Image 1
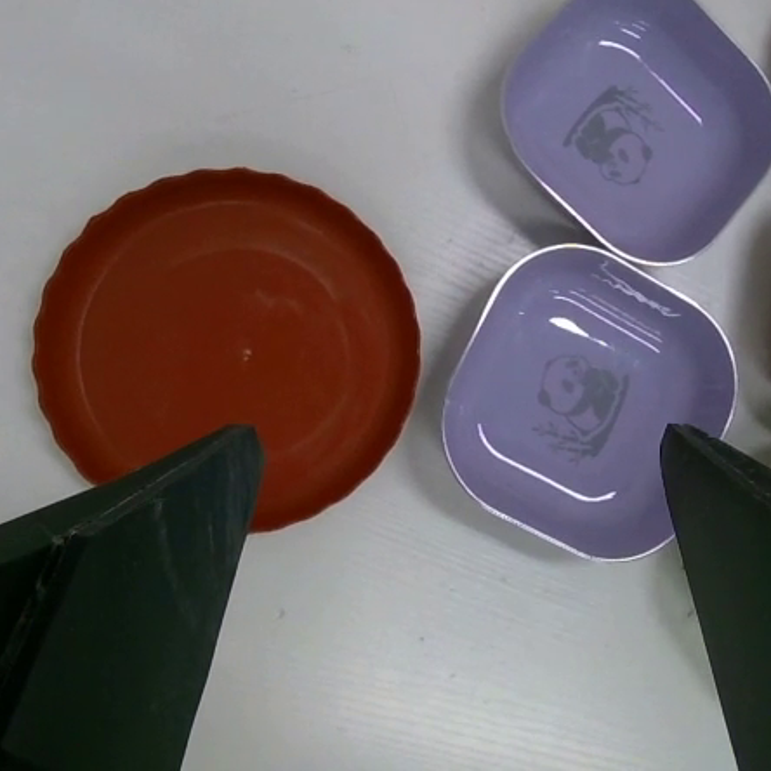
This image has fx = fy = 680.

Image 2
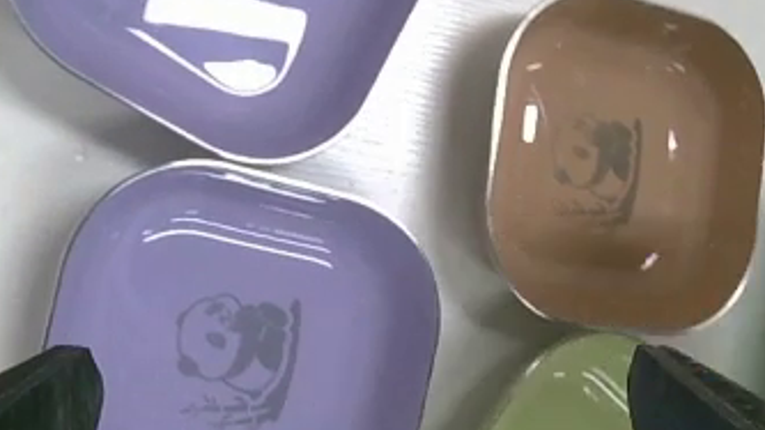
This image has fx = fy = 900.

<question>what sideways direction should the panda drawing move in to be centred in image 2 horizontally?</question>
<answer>right</answer>
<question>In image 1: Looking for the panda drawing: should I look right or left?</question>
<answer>right</answer>
